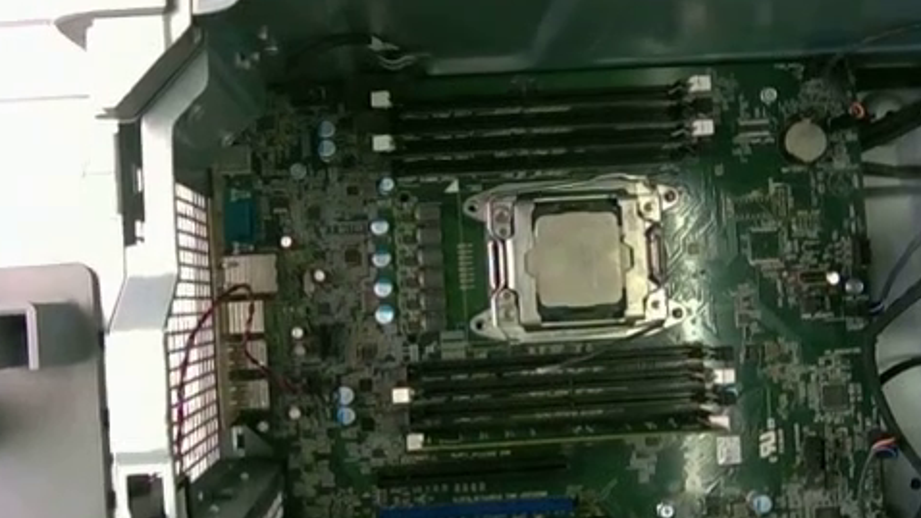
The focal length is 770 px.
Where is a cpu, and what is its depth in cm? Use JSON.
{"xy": [577, 259], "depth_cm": 35.4}
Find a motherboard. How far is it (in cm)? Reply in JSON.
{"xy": [763, 441], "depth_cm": 36.2}
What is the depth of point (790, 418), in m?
0.362
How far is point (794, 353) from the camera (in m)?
0.363
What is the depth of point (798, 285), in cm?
36.4
